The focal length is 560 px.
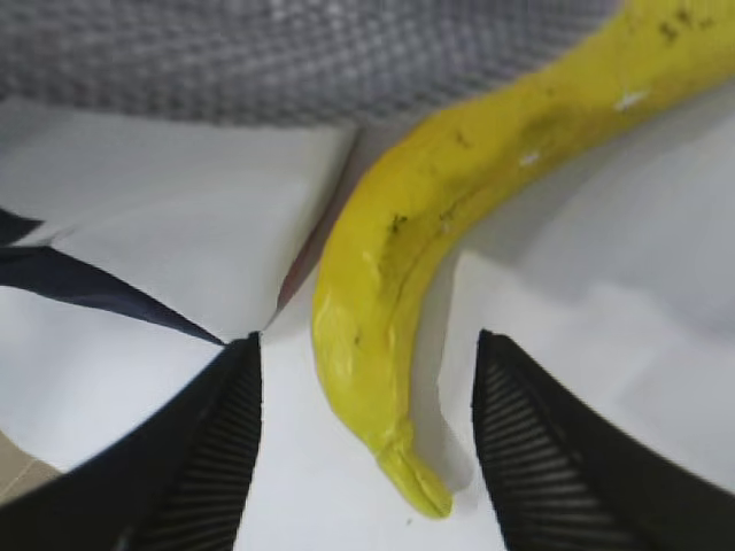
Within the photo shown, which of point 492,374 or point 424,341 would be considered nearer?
point 492,374

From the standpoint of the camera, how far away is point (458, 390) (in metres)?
0.189

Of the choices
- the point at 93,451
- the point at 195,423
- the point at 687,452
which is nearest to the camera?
the point at 195,423

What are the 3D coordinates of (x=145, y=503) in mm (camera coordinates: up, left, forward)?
(-28, 25, 64)

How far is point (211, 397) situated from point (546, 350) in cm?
12.0

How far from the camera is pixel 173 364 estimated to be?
0.787 feet

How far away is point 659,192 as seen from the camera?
170mm

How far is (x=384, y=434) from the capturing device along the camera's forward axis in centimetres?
17.6

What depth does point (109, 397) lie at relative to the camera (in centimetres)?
25.2

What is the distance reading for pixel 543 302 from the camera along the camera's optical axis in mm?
180

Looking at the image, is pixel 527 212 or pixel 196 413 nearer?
pixel 196 413

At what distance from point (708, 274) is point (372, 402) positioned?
10.4 cm

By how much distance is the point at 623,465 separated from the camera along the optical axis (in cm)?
7.2

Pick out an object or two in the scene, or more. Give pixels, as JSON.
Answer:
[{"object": "banana", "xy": [459, 219]}]

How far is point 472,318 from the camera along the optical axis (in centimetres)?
19.0

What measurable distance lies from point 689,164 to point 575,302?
5.2 centimetres

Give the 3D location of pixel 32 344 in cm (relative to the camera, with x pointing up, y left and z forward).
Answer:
(-4.4, 16.4, 27.6)

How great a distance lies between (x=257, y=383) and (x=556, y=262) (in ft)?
0.353
